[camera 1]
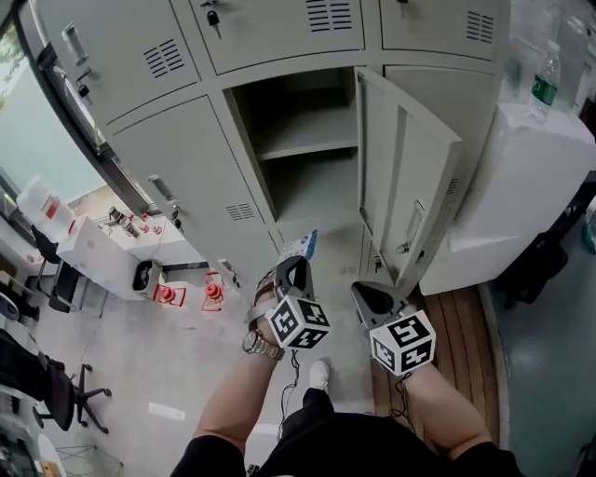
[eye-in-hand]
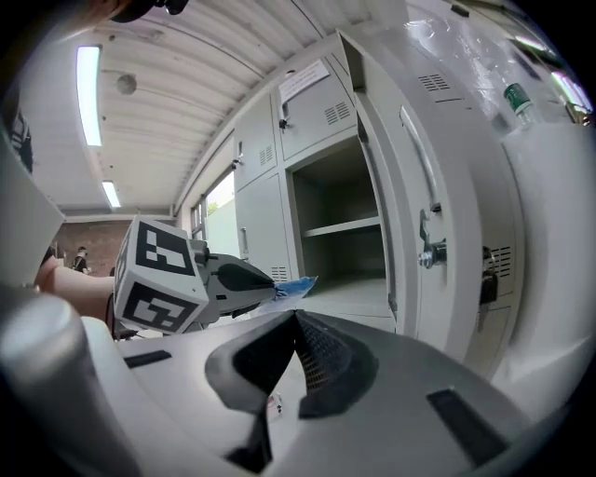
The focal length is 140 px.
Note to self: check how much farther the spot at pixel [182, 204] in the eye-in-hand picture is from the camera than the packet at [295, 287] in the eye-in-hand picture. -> About 2658 millimetres.
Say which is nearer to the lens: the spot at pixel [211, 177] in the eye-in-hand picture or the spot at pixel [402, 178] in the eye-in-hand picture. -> The spot at pixel [402, 178] in the eye-in-hand picture.
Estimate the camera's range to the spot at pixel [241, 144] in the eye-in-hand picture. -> About 576 millimetres.
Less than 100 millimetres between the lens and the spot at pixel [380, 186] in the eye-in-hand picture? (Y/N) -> N.
